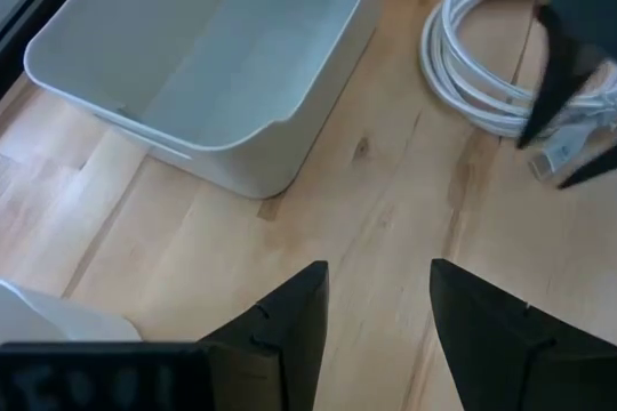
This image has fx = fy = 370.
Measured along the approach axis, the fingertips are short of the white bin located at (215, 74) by 195 mm.
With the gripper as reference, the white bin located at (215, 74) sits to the left.
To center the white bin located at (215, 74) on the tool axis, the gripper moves 106 mm to the left and 56 mm up.
